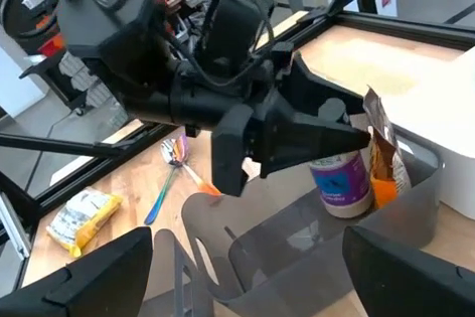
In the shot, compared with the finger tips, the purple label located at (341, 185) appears higher.
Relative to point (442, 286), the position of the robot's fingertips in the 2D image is higher.
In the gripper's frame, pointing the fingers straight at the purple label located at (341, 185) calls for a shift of 9.7 cm right and 4.3 cm down.
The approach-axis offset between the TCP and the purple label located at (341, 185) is 16.2 cm.
